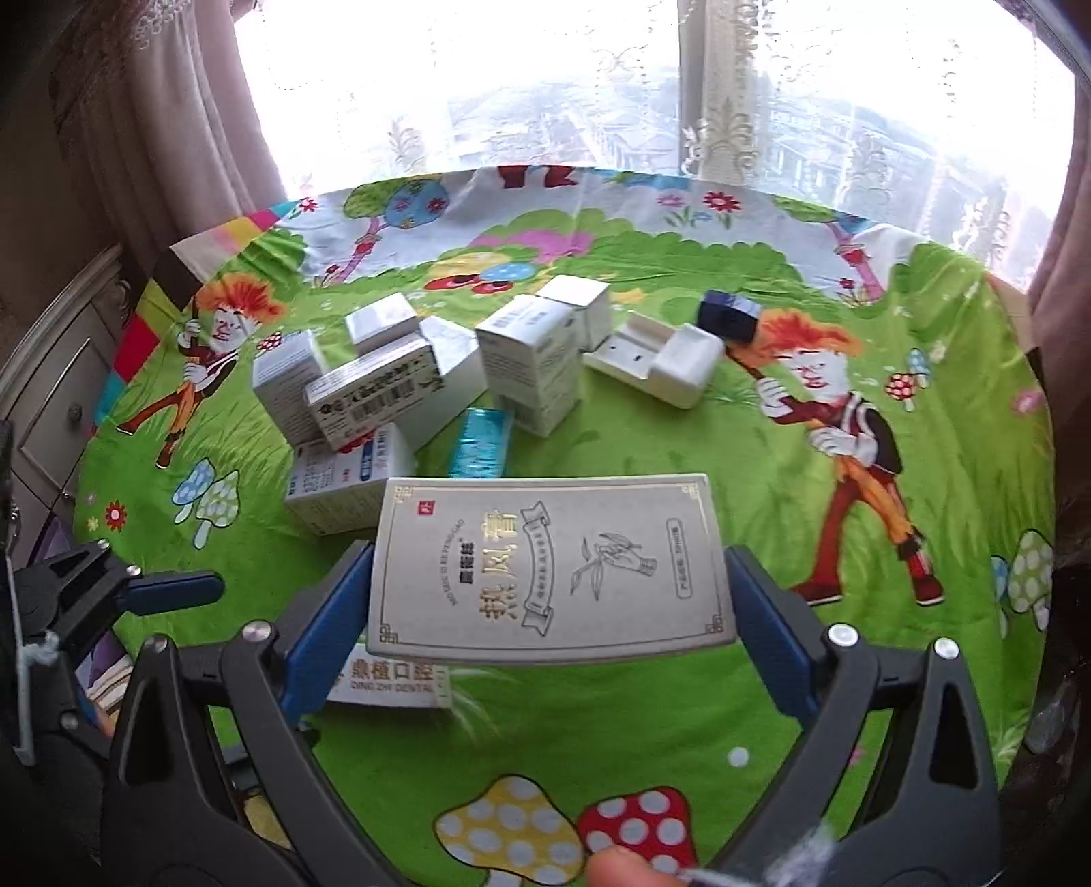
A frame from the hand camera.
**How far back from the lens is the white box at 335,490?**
Maybe 19.1cm.

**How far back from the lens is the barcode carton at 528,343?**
Maybe 20.2cm.

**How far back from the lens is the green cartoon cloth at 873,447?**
Maybe 22.1cm.

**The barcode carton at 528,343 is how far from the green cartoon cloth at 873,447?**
I'd say 23.4cm.

